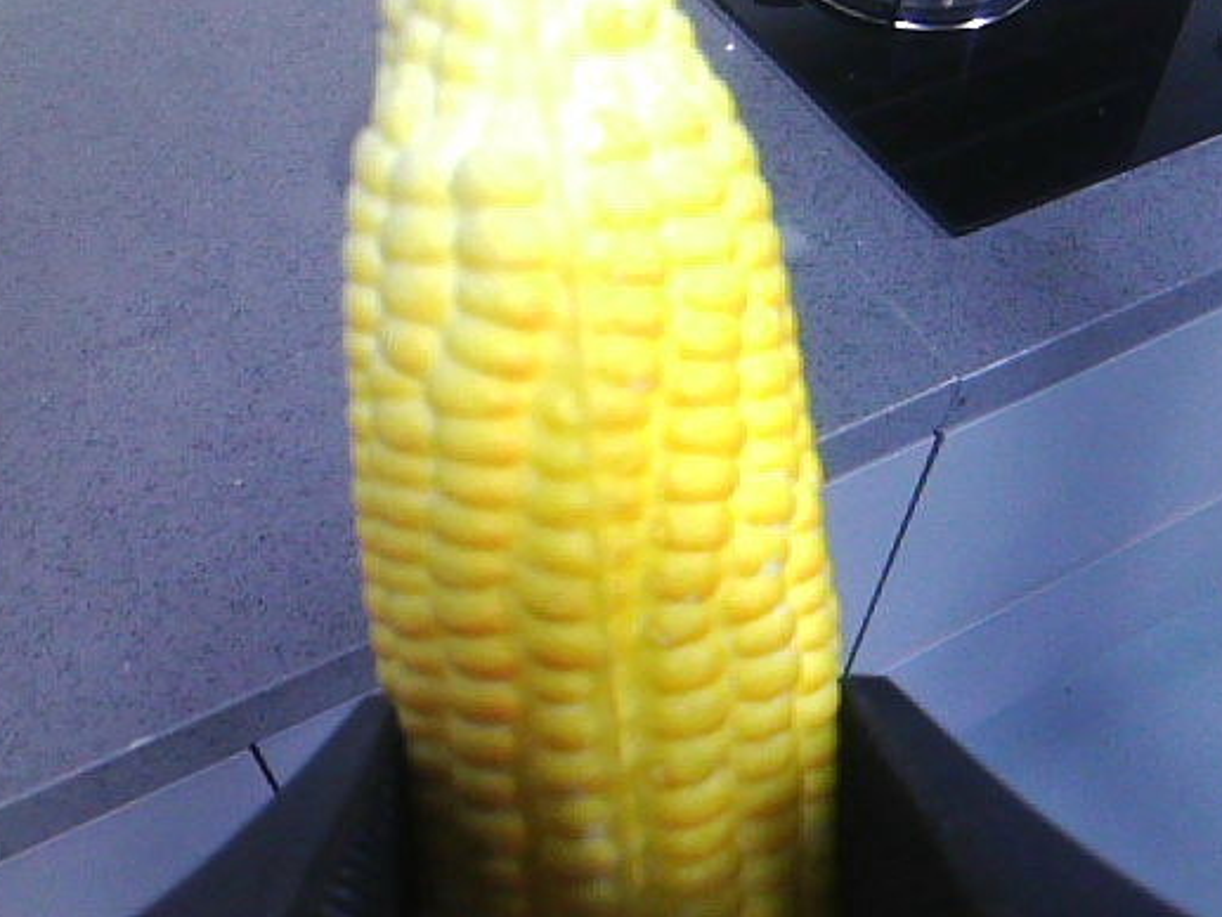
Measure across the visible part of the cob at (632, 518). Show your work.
Actual size: about 3.8 cm
Edge pixels: (363, 541), (818, 503)
Size in the image = sqrt((818 - 363)^2 + (541 - 503)^2) = 457 px
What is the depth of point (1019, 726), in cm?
127.8
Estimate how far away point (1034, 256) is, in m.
0.623
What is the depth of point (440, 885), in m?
0.099
